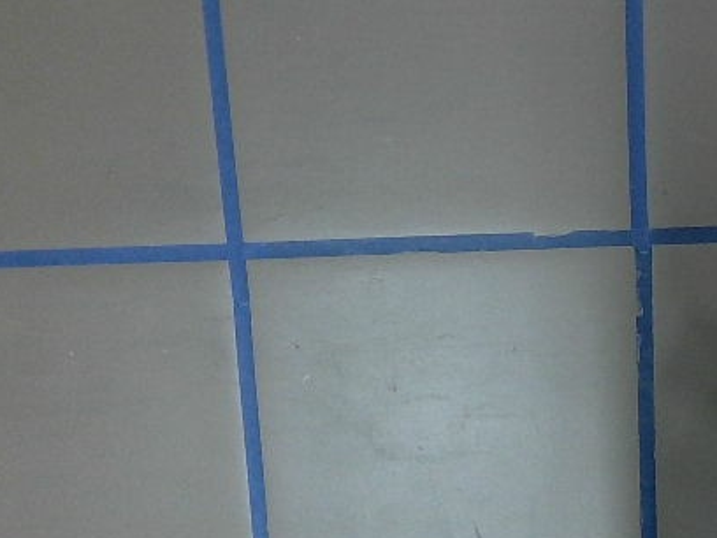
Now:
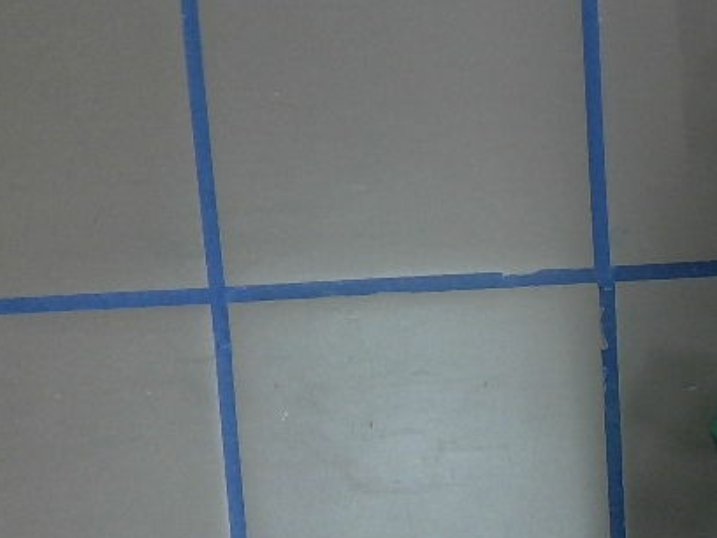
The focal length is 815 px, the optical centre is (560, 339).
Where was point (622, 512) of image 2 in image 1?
[653, 485]
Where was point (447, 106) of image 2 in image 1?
[478, 53]
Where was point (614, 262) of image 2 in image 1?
[652, 224]
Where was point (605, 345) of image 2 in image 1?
[640, 311]
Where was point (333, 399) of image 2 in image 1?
[355, 362]
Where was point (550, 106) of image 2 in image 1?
[589, 55]
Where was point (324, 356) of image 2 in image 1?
[346, 317]
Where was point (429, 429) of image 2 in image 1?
[454, 396]
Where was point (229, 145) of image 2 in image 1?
[248, 92]
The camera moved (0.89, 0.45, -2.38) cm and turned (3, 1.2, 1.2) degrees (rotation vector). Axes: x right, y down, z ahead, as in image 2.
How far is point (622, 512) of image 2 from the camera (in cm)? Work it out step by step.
Same point in image 1: (653, 485)
Lens distortion: small
With the camera's turn undone = (653, 485) rotated by (-3, -1.2, -1.2) degrees = (640, 527)
Disparity in x = 640 - 622 = 18 px
Pixels from centre = 640 - 560 = 80 px
Depth = (focal length * move right - pixels from centre * move ahead) / disparity = (815 * 0.89 - 80 * (-2.38)) / 18 = (725.35 - (-190.4)) / 18 = 915.75 / 18 = 50.9 cm
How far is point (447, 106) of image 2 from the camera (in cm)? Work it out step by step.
Same point in image 1: (478, 53)
Lens distortion: small
With the camera's turn undone = (478, 53) rotated by (-3, -1.2, -1.2) degrees = (457, 101)
Disparity in x = 457 - 447 = 10 px
Pixels from centre = 457 - 560 = -103 px
Depth = (focal length * move right - pixels from centre * move ahead) / disparity = (815 * 0.89 - (-103) * (-2.38)) / 10 = (725.35 - 245.14) / 10 = 480.21 / 10 = 48.0 cm
